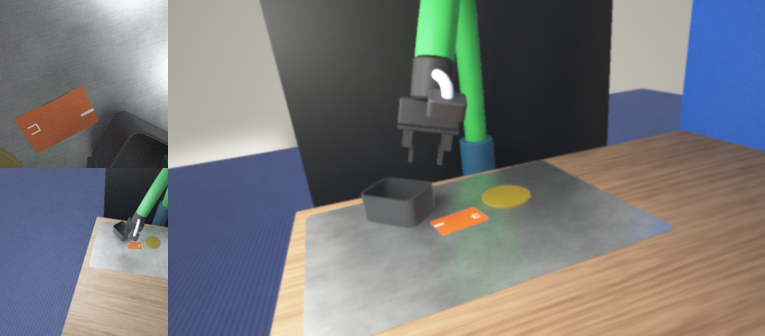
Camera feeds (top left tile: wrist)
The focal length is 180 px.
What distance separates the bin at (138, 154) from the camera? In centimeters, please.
25.2 centimeters.

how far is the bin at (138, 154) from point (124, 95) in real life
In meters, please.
0.094 meters.

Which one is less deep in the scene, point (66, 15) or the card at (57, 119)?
Point (66, 15).

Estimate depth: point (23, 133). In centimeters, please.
22.2 centimeters.

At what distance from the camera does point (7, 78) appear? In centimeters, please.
20.1 centimeters.

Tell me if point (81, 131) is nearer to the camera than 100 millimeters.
No.

